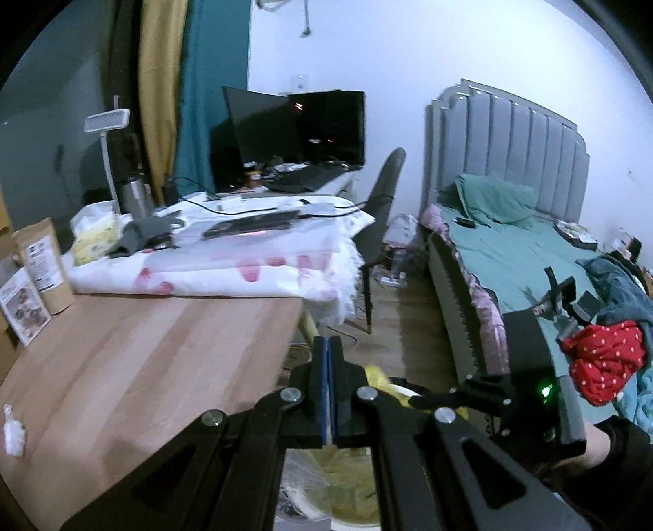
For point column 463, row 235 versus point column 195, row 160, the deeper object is point column 463, row 235.
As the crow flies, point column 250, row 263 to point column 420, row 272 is 1508 mm.
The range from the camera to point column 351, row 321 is 1329 mm.
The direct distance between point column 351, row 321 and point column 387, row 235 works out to 715 mm.
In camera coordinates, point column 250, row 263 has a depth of 321 mm.
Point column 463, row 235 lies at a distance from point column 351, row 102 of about 941 mm.
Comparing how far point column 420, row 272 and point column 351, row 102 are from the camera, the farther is point column 420, row 272.
